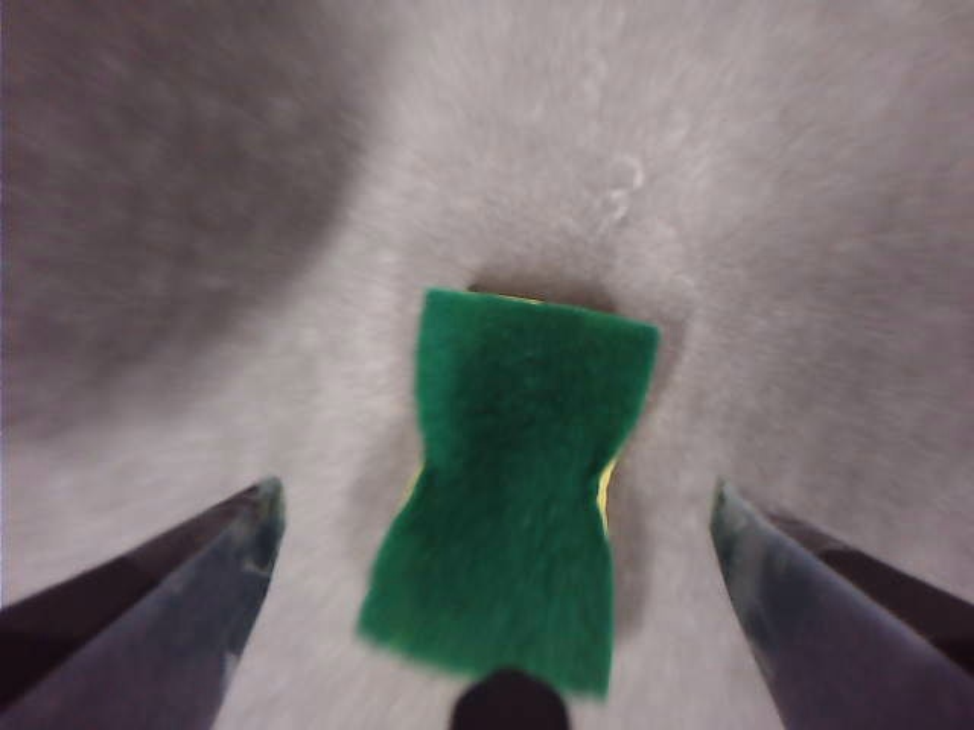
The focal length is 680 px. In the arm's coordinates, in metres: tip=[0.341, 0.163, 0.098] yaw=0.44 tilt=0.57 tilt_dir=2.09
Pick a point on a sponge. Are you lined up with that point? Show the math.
Sponge: pixel (492, 571)
Where the gripper would land: (506, 497)
Offset right in the image ≈ -0.003 m
Offset up in the image ≈ -0.018 m
Image right, in the arm's axes = (cos(yaw), sin(yaw)) = (cos(0.44), sin(0.44)) = (0.905, 0.426)
Image up, in the arm's axes = (-sin(yaw), cos(yaw)) = (-0.426, 0.905)
Move = offset right × image right + offset up × image up = -0.003 × (0.905, 0.426) + (-0.018) × (-0.426, 0.905) = (0.005, -0.018) m
New position = tip + move = (0.341, 0.163) + (0.005, -0.018) = (0.346, 0.145) m
Distance to move = √(0.005² + (-0.018)²) = 0.019 m
Lined up (within 0.02 m)? 0.019 < 0.02, so yes
